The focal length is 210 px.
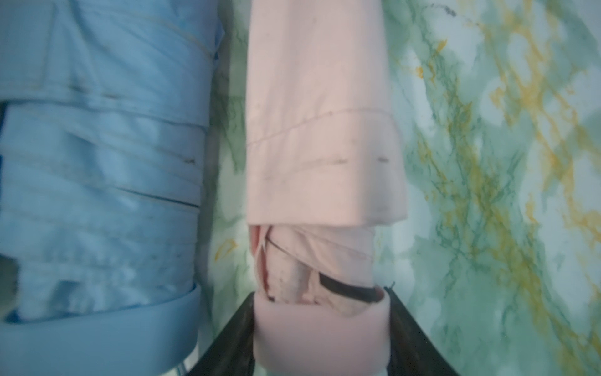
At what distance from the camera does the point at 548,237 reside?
12.0 cm

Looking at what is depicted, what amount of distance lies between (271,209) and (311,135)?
0.088ft

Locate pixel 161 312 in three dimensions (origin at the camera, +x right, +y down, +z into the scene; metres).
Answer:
(-0.051, 0.041, 0.071)

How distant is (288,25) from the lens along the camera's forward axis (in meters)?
0.072

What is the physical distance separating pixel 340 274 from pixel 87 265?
7.7cm

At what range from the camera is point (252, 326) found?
0.075 m

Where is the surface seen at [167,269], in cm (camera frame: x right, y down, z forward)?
(-5.1, 2.8, 7.4)

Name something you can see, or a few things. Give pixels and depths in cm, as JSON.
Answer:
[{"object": "pink sleeve", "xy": [325, 131], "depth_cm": 6.8}, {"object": "pink umbrella", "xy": [325, 259], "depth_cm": 6.8}]

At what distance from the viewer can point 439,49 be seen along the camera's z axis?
122 millimetres

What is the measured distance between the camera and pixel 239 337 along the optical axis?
69 millimetres

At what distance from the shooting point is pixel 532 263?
0.118 m

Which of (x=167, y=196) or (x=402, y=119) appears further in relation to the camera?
(x=402, y=119)

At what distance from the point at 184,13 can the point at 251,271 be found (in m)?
0.098

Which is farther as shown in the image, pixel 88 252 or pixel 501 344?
pixel 501 344

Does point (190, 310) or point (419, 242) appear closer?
point (190, 310)

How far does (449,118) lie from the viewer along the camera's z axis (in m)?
0.119

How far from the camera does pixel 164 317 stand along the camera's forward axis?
0.072m

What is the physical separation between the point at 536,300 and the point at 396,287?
0.083 metres
